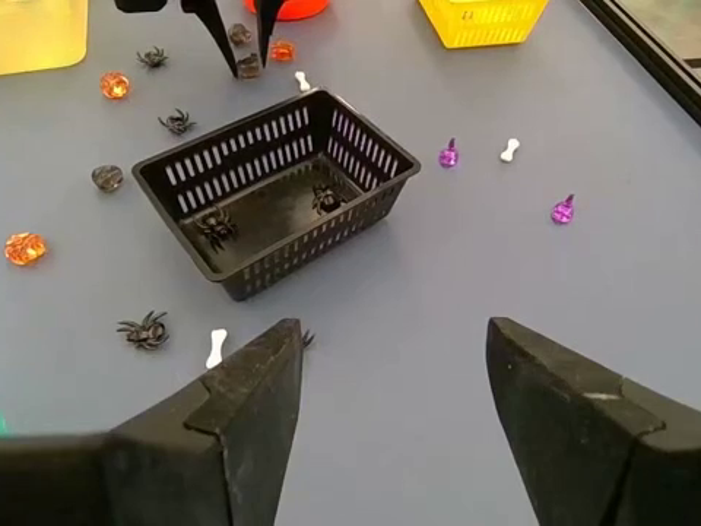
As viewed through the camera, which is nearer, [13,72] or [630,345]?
[630,345]

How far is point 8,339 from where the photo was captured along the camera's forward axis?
0.945 ft

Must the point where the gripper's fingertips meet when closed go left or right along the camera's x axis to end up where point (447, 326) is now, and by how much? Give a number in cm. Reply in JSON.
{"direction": "right", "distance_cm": 5.0}

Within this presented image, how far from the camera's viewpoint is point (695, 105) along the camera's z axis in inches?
17.07

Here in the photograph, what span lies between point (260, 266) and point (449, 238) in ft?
0.468

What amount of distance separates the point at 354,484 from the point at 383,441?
2.7 cm

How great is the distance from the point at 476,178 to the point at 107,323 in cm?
28.7

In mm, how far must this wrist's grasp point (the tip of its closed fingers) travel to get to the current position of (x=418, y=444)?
172

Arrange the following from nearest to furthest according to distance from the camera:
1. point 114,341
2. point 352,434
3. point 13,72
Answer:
point 352,434 → point 114,341 → point 13,72

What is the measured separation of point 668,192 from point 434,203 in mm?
193

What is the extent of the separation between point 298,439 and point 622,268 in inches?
9.85

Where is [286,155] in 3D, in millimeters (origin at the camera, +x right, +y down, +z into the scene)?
(-49, -82, 367)

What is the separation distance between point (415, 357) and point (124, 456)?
0.261 metres

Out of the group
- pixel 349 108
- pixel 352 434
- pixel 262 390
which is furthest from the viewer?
pixel 349 108

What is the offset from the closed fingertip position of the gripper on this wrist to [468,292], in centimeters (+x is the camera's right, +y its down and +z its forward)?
(6.7, 0.2, 20.9)

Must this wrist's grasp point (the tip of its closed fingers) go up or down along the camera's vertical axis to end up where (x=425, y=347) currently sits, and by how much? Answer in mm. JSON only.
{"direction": "down", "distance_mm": 33}

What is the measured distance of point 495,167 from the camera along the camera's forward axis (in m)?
0.392

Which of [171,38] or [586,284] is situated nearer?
[586,284]

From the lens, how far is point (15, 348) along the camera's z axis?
28.5 centimetres

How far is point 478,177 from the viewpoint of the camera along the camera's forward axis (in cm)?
38.4

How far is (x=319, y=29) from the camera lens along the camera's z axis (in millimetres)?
513

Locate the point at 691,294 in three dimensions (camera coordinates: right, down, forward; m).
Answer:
(0.233, 0.021, 0.322)

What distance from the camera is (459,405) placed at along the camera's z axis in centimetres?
27.3

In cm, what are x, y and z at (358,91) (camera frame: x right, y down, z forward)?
(0.8, -16.1, 44.8)

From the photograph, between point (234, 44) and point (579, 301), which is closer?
point (579, 301)

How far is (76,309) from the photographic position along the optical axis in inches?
11.88

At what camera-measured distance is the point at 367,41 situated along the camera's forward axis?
1.645ft
